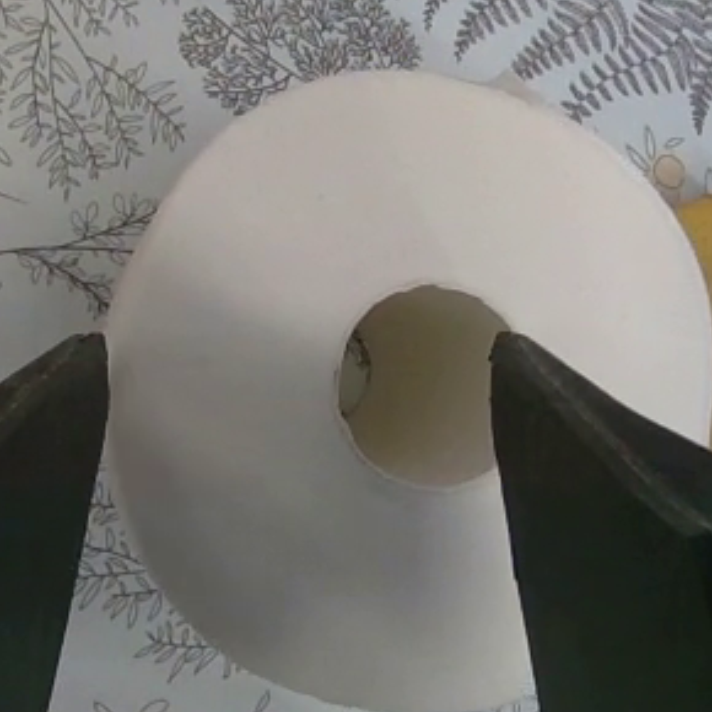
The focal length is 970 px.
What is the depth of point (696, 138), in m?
0.295
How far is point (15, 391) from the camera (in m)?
0.117
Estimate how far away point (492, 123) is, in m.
0.168
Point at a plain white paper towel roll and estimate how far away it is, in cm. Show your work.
Pixel: (256, 396)
Opposite edges: (209, 639), (575, 125)
Size in pixels = √((575 - 209)² + (639 - 125)²) = 631 px
True size ≈ 10.6 cm
Distance = focal length × true size / size in pixels = 970 × 10.6 / 631 = 16.3 cm
